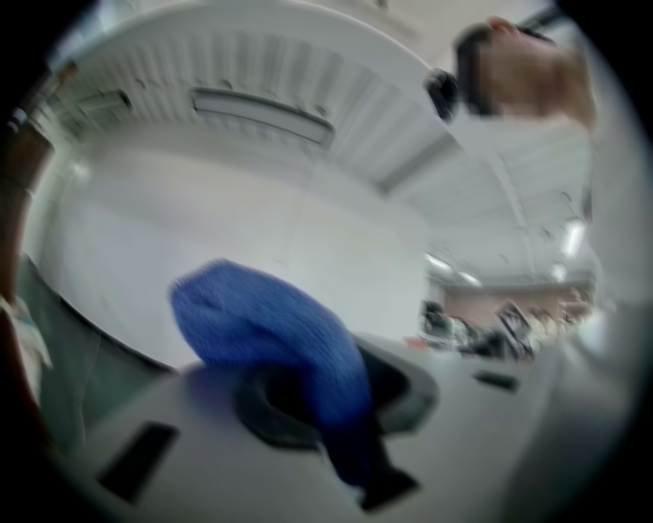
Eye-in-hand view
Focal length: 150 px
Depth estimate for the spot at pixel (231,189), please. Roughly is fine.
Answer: ~1.2 m
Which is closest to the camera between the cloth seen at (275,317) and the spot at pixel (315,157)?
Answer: the cloth seen at (275,317)
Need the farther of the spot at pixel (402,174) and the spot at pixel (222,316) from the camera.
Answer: the spot at pixel (402,174)
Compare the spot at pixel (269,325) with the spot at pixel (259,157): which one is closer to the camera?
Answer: the spot at pixel (269,325)
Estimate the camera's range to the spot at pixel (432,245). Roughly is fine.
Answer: ~3.0 m
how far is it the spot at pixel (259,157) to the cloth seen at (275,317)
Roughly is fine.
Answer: ~1.8 m
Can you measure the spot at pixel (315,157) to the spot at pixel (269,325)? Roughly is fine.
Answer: ~1.9 m
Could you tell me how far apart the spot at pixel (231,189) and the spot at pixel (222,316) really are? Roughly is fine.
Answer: ~1.6 m
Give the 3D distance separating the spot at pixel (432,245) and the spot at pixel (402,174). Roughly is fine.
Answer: ~2.2 m
